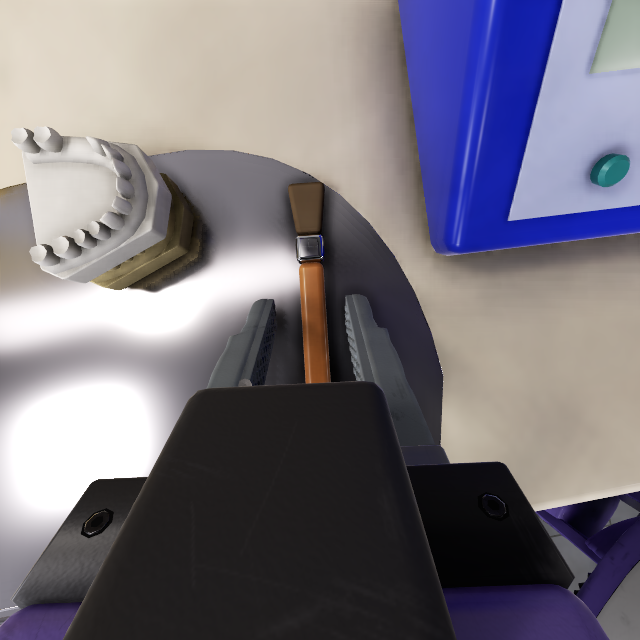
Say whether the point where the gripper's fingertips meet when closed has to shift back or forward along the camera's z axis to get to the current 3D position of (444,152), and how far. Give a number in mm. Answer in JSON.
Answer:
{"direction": "back", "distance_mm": 27}

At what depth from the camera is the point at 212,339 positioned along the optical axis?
0.610 ft

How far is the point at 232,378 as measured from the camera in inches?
4.10

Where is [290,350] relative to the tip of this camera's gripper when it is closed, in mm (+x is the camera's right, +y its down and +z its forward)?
(-12, 23, 17)

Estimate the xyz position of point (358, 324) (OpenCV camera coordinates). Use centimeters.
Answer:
(1.6, 0.2, 13.5)

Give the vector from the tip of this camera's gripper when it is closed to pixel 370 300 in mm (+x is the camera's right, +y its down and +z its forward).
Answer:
(35, -7, 17)

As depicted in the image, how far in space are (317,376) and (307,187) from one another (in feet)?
0.347

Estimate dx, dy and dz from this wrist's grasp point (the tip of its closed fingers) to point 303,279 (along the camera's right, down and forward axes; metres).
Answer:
(-0.004, -0.018, 0.006)

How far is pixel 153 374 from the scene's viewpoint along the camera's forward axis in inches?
7.31

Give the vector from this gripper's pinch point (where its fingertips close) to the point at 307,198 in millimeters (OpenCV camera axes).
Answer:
(-2, -64, 9)

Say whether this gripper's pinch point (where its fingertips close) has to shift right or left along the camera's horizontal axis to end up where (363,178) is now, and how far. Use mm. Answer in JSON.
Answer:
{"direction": "right", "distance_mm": 31}

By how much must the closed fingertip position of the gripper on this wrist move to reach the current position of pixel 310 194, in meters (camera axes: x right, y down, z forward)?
(0.000, -0.066, 0.009)

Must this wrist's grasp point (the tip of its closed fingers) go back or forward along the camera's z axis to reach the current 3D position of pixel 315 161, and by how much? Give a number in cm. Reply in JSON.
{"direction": "forward", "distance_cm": 2.2}

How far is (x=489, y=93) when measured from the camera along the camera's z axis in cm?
11.5

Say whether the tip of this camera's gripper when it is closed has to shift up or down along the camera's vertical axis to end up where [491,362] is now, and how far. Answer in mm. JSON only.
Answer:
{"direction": "down", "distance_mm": 30}

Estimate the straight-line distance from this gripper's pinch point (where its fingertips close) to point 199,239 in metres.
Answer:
0.082

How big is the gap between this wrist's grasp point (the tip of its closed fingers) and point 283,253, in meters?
0.043

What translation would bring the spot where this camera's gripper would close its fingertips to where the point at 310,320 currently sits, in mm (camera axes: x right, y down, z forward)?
(0, 5, 5)
